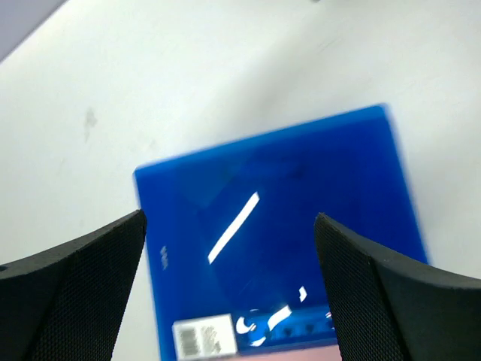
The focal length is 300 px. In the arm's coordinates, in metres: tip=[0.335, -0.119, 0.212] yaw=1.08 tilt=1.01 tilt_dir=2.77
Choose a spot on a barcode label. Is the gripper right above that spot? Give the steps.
Barcode label: at (199, 338)
Spot straight below the gripper: (267, 217)
Error right in the picture: about -0.077 m
Error up in the picture: about -0.138 m
Picture right, in the arm's axes = (cos(yaw), sin(yaw)) = (cos(1.08), sin(1.08)) = (0.471, 0.882)
Picture up, in the arm's axes = (-sin(yaw), cos(yaw)) = (-0.882, 0.471)
Move = error right * picture right + error up * picture up = -0.077 * (0.471, 0.882) + (-0.138) * (-0.882, 0.471) = (0.085, -0.133) m
Goal = tip + move = (0.335, -0.119) + (0.085, -0.133) = (0.420, -0.252) m
Distance to move = sqrt(0.085^2 + (-0.133)^2) = 0.158 m
Lined up (within 0.02 m)? 0.158 >= 0.02, so no
